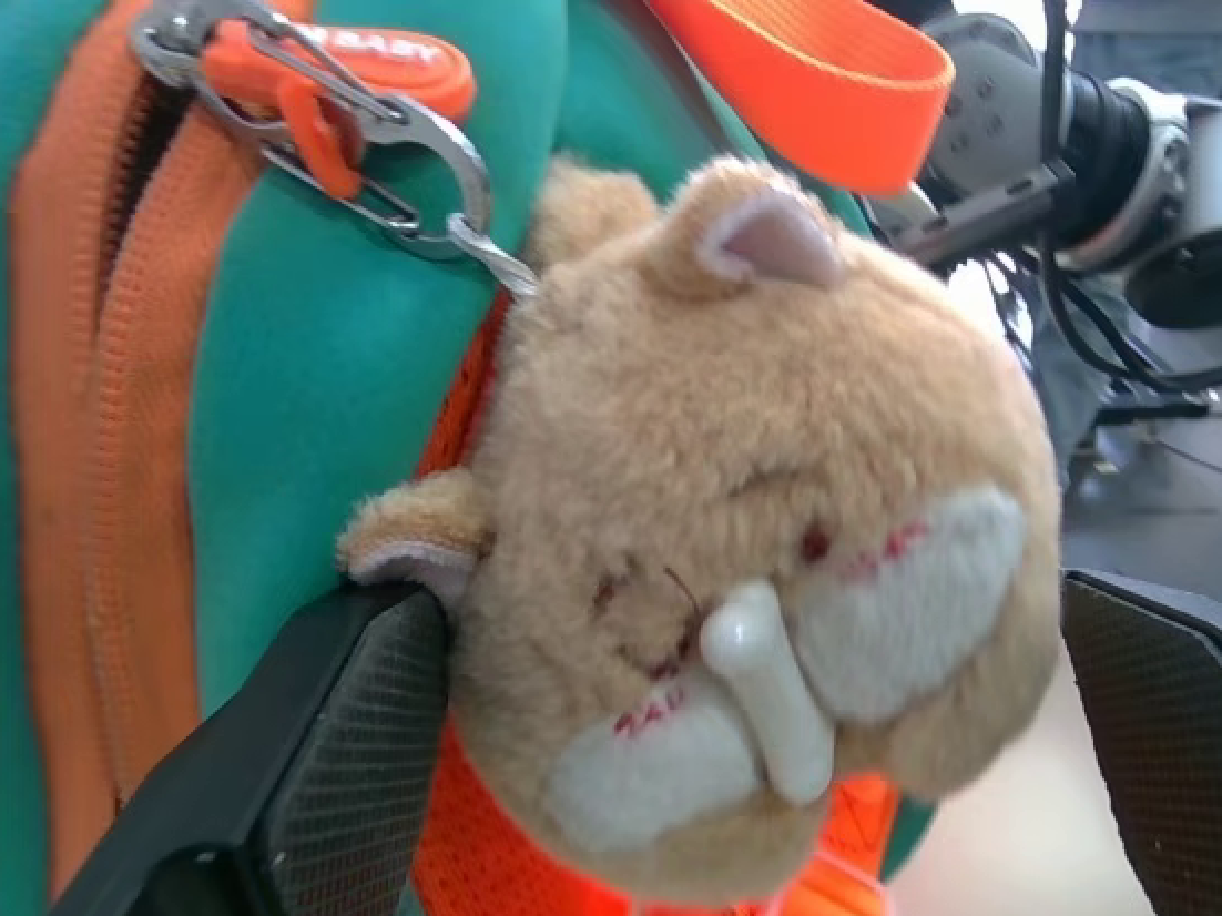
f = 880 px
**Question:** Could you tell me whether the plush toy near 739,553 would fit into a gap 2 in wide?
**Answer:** No.

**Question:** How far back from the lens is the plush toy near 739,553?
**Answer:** Roughly 3 in.

